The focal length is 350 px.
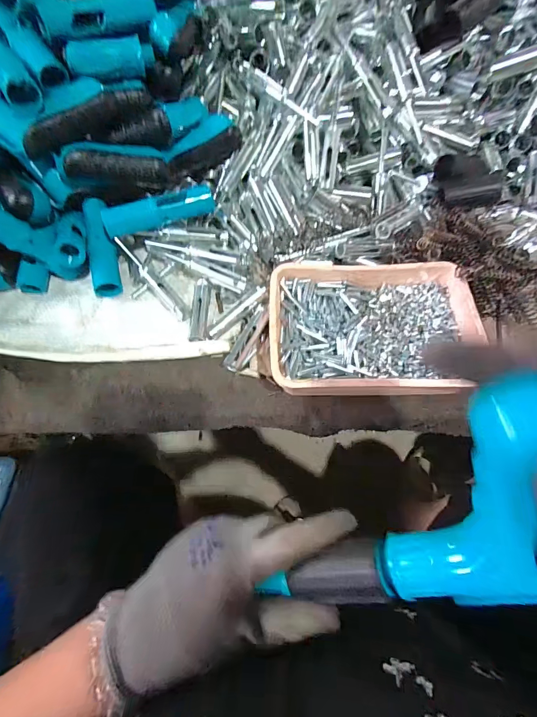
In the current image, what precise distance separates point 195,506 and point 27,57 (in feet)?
2.533

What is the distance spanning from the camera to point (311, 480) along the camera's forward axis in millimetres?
879

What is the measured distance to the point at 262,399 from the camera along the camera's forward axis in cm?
34.7

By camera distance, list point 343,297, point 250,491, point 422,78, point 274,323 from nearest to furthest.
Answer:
1. point 274,323
2. point 343,297
3. point 422,78
4. point 250,491

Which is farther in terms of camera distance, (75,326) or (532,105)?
(532,105)

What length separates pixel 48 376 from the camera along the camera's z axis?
1.137 ft

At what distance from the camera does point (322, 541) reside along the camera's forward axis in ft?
0.735

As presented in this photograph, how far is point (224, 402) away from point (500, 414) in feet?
0.805

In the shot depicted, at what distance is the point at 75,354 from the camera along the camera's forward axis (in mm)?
355

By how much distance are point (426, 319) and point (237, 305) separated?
7.87 inches

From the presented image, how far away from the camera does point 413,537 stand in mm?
196

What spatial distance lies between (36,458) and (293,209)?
1.391 feet

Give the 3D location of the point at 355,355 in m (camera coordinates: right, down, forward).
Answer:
(0.086, -0.003, 0.351)

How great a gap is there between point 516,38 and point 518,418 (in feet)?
1.945

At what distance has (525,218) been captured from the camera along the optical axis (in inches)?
17.76

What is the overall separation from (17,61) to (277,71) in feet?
0.888

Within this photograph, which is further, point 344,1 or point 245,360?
point 344,1

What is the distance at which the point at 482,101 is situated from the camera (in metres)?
0.486

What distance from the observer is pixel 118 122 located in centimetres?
38.1

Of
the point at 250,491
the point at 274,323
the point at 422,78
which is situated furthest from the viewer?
the point at 250,491

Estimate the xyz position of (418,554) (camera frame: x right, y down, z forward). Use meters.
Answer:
(0.081, 0.105, 0.191)

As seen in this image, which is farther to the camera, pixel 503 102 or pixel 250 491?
pixel 250 491

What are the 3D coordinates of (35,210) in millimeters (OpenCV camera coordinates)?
(-243, -154, 369)
